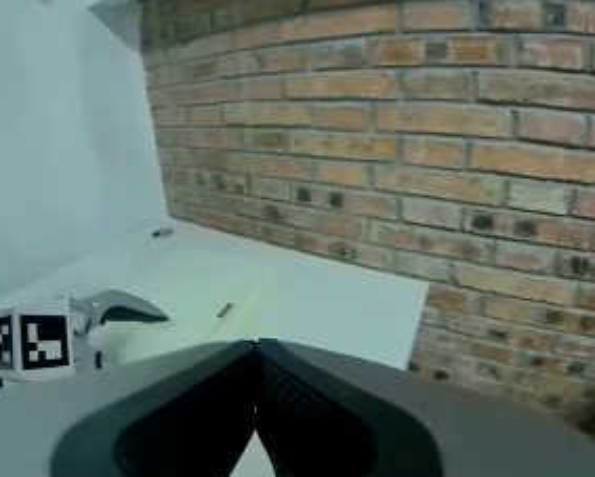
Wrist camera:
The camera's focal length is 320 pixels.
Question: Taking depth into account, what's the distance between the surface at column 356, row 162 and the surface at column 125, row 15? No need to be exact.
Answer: 30 inches.

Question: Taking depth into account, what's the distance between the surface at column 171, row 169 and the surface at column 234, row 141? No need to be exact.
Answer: 11 inches.

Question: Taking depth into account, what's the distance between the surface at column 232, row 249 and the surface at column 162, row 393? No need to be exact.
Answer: 29 inches.

